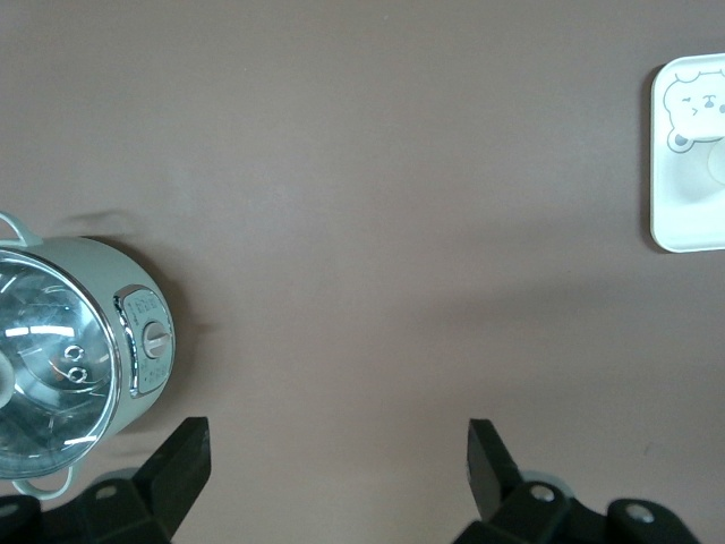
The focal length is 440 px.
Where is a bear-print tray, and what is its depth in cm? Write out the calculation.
Position in the image: (688, 87)
Opposite edges: (688, 57), (688, 251)
Size in the image = 251 - 57 = 194 px
Real size ≈ 22.1 cm
Depth = focal length × real size / size in the image = 440 × 22.1 / 194 = 50.1 cm
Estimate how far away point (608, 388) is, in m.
0.555
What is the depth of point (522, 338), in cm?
55.0
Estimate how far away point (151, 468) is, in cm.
12.0
